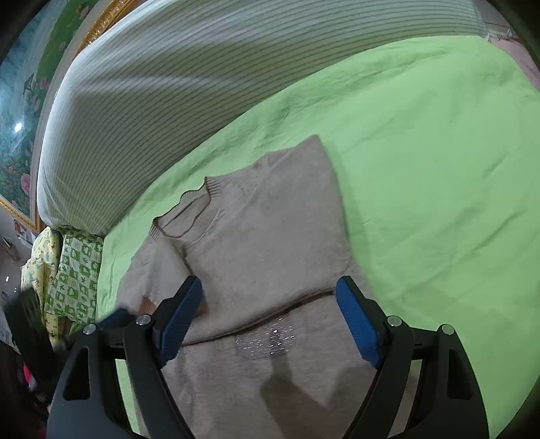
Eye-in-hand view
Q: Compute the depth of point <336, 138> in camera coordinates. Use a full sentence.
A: Seen from the camera, point <336, 138> lies at a depth of 22.6 cm.
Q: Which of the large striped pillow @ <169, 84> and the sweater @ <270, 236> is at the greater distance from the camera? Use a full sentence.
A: Of the pair the large striped pillow @ <169, 84> and the sweater @ <270, 236>, the one farther out is the large striped pillow.
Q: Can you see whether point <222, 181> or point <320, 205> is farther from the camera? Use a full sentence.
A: Depth comparison of point <222, 181> and point <320, 205>: the farther is point <222, 181>.
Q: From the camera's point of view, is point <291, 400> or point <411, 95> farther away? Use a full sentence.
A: From the camera's viewpoint, the farther of point <411, 95> and point <291, 400> is point <411, 95>.
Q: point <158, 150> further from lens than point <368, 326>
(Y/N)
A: Y.
